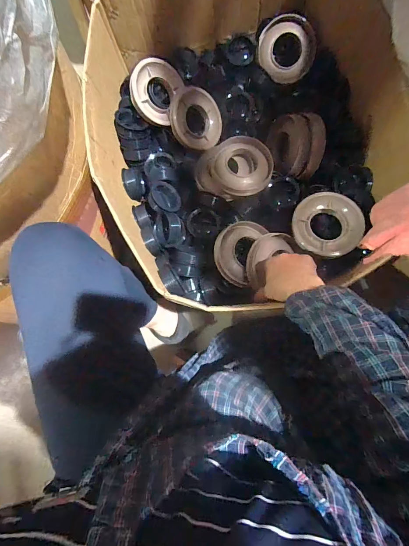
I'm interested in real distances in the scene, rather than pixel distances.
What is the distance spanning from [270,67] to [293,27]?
82 millimetres

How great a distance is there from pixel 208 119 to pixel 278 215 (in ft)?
0.898

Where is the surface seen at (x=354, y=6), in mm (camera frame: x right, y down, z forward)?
(286, -508, 562)

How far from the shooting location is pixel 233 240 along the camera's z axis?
0.553m

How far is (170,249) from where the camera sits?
0.617 m

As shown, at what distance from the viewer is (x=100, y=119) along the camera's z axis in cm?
56.3

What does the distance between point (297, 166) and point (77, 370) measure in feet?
1.738

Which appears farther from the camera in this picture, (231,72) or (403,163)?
(231,72)

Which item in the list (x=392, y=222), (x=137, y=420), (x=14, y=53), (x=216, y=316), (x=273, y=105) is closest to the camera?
(x=14, y=53)

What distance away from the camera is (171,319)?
2.336ft

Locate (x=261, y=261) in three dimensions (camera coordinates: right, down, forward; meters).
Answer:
(0.100, -0.020, 0.518)

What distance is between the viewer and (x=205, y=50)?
69.8cm

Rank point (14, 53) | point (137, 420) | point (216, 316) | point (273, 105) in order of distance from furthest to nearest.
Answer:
point (216, 316), point (273, 105), point (137, 420), point (14, 53)

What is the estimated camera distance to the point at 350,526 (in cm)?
19.3

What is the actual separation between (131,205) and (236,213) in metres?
0.225

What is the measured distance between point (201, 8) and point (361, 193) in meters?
0.522

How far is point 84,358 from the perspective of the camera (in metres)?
0.375

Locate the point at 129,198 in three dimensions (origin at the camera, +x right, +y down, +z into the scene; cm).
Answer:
(-16.1, -16.0, 63.1)

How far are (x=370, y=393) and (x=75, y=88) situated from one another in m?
0.593

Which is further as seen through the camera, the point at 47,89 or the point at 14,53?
the point at 47,89

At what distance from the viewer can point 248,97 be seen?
0.690 m

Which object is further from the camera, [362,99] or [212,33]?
[212,33]

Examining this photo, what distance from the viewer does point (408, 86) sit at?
453 millimetres
